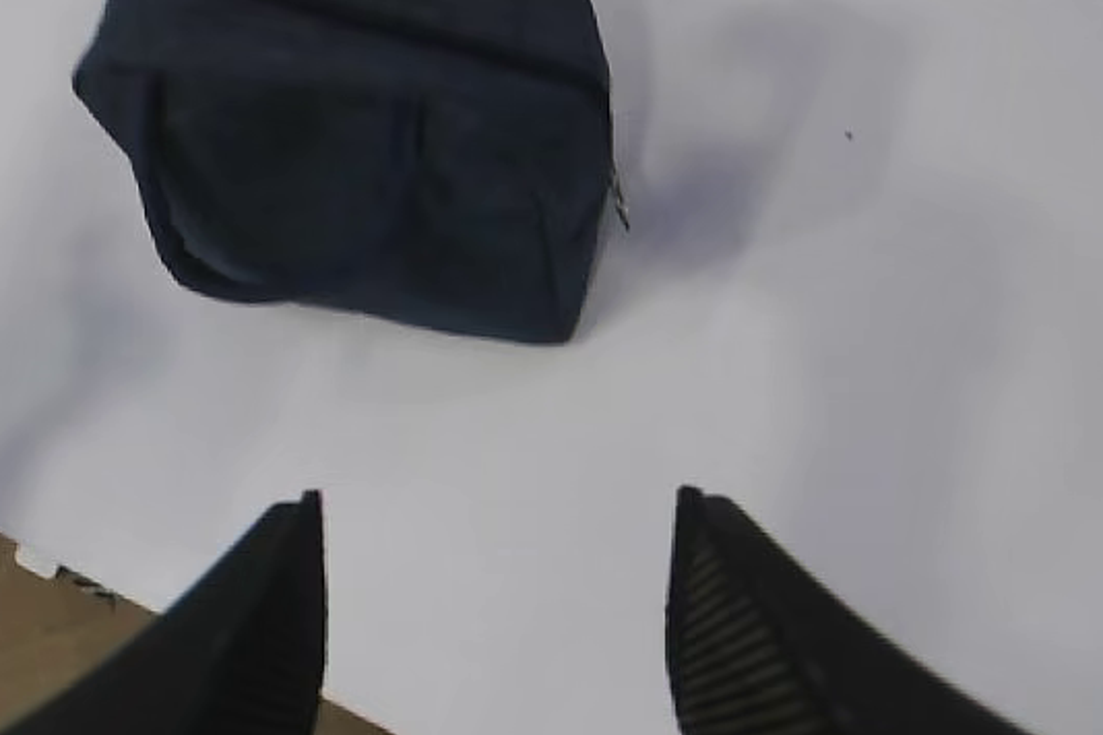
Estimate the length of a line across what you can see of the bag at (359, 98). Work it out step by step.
True size ~ 21.9 cm
Edges: (84, 60), (609, 134)
Size in the image = sqrt((609 - 84)**2 + (134 - 60)**2) = 530 px
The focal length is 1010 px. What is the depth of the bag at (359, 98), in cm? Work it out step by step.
Distance from the camera = focal length * true size / size in the image = 1010 * 21.9 / 530 = 41.7 cm
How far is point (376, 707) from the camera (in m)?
0.477
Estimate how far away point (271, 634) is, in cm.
9.6
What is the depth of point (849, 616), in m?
0.090
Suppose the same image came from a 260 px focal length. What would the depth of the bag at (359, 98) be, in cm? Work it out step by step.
Distance from the camera = focal length * true size / size in the image = 260 * 21.9 / 530 = 10.7 cm
